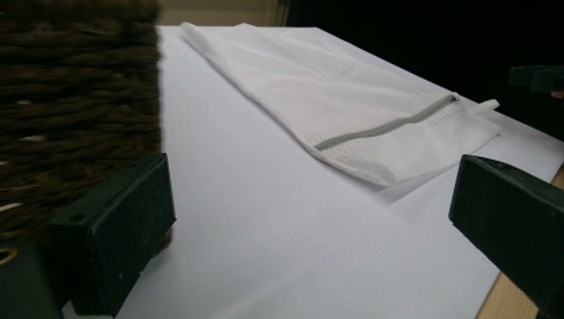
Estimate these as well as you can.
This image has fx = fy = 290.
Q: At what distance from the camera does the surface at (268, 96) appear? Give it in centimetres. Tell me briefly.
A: Depth: 31.9 cm.
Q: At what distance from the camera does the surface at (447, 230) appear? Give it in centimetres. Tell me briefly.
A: Depth: 21.7 cm.
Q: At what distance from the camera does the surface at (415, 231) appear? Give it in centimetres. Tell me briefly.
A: Depth: 20.9 cm.
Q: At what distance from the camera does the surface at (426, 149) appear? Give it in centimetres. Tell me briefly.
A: Depth: 30.2 cm.
